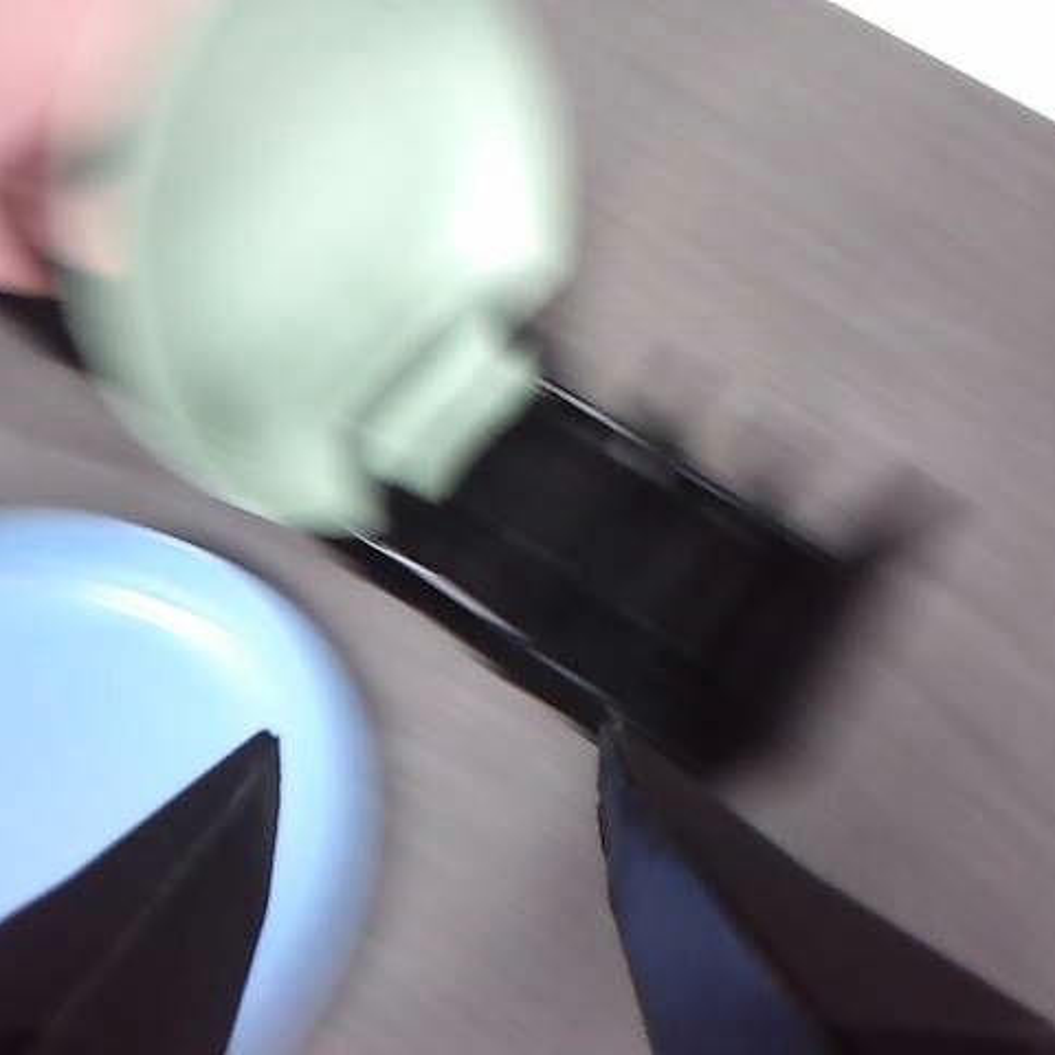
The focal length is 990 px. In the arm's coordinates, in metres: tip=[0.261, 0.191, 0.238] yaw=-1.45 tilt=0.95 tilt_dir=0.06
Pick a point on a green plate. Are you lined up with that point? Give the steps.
Green plate: at (308, 264)
Going straight down, the gripper lands at: (370, 1005)
Gap right in the image ~ -0.034 m
Gap up in the image ~ 0.224 m
Image right, in the arm's axes = (cos(yaw), sin(yaw)) = (cos(-1.45), sin(-1.45)) = (0.121, -0.993)
Image up, in the arm's axes = (-sin(yaw), cos(yaw)) = (0.993, 0.121)
Move = gap right * image right + gap up * image up = -0.034 * (0.121, -0.993) + 0.224 * (0.993, 0.121) = (0.218, 0.061) m
Target = tip + move = (0.261, 0.191) + (0.218, 0.061) = (0.479, 0.252) m
Length of the move = sqrt(0.218**2 + 0.061**2) = 0.226 m
Lined up (within 0.02 m)? 0.226 >= 0.02, so no
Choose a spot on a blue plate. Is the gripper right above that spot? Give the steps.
Blue plate: at (23, 750)
Going straight down, the gripper lands at: (370, 1005)
Gap right in the image ~ -0.115 m
Gap up in the image ~ 0.071 m
Image right, in the arm's axes = (cos(yaw), sin(yaw)) = (cos(-1.45), sin(-1.45)) = (0.121, -0.993)
Image up, in the arm's axes = (-sin(yaw), cos(yaw)) = (0.993, 0.121)
Move = gap right * image right + gap up * image up = -0.115 * (0.121, -0.993) + 0.071 * (0.993, 0.121) = (0.057, 0.123) m
Target = tip + move = (0.261, 0.191) + (0.057, 0.123) = (0.318, 0.314) m
Length of the move = sqrt(0.057**2 + 0.123**2) = 0.136 m
Lined up (within 0.02 m)? 0.136 >= 0.02, so no
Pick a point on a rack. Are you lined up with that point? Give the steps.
Rack: at (642, 572)
Going straight down, the gripper lands at: (370, 1005)
Gap right in the image ~ 0.093 m
Gap up in the image ~ 0.142 m
Image right, in the arm's axes = (cos(yaw), sin(yaw)) = (cos(-1.45), sin(-1.45)) = (0.121, -0.993)
Image up, in the arm's axes = (-sin(yaw), cos(yaw)) = (0.993, 0.121)
Move = gap right * image right + gap up * image up = 0.093 * (0.121, -0.993) + 0.142 * (0.993, 0.121) = (0.152, -0.075) m
Target = tip + move = (0.261, 0.191) + (0.152, -0.075) = (0.413, 0.116) m
Length of the move = sqrt(0.152**2 + (-0.075)**2) = 0.169 m
Lined up (within 0.02 m)? 0.169 >= 0.02, so no
